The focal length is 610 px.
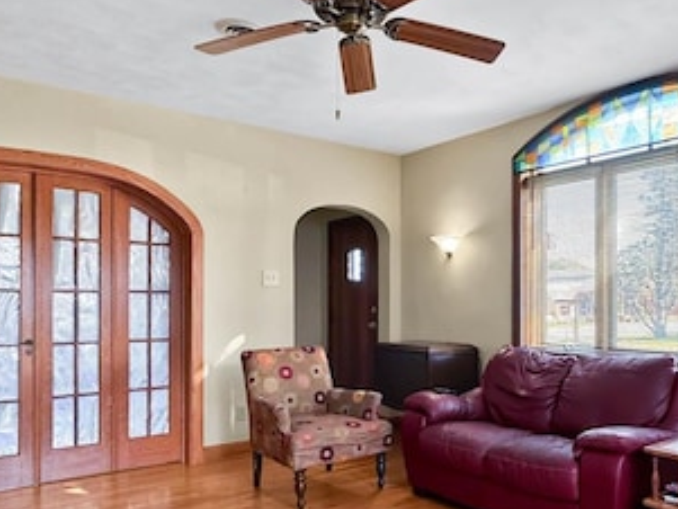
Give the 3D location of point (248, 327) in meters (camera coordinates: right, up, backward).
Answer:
(-0.67, -0.61, -5.30)

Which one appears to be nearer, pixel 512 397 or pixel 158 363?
pixel 512 397

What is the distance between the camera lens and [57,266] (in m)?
4.78

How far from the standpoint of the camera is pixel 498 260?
4809mm

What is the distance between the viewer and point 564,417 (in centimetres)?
332

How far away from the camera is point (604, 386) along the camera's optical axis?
10.4ft

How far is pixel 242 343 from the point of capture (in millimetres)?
5273

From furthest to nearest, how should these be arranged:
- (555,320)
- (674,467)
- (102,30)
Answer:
(555,320)
(102,30)
(674,467)

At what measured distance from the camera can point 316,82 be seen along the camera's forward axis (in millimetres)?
4118

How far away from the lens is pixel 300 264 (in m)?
7.73

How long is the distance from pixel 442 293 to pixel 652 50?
9.25 feet

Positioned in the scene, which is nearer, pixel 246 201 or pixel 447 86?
pixel 447 86

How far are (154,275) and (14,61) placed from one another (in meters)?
1.68

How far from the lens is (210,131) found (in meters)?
5.16

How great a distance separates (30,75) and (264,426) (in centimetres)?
270

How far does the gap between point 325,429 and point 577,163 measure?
8.25 ft

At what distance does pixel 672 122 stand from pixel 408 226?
9.42 ft

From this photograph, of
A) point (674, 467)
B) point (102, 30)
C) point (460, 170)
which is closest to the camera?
point (674, 467)

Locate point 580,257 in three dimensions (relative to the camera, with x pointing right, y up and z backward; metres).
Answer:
(1.76, -0.02, -4.15)

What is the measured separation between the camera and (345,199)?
5777 mm

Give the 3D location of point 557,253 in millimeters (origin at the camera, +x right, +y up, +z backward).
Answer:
(1661, 9, -4345)

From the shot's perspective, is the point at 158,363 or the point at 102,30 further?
the point at 158,363

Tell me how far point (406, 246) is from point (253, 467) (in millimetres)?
2525
